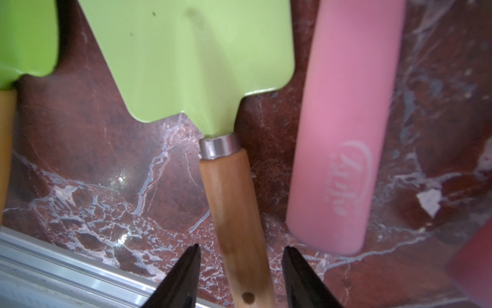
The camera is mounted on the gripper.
<question>Relative to the pink handle located at 341,133, is the gripper on the right or the left in this photo?</question>
<answer>left</answer>
<question>Horizontal direction for moving the wooden handle located at 234,202 to the pink handle located at 341,133? (left/right)</question>
<answer>right</answer>
<question>camera-relative depth of the pink handle located at 341,133 versus the wooden handle located at 234,202: closer or farther?</question>
<answer>closer</answer>
<question>In this photo, which way must the pink handle located at 341,133 travel vertically to reach the wooden handle located at 234,202: up or down?</question>
<answer>down</answer>
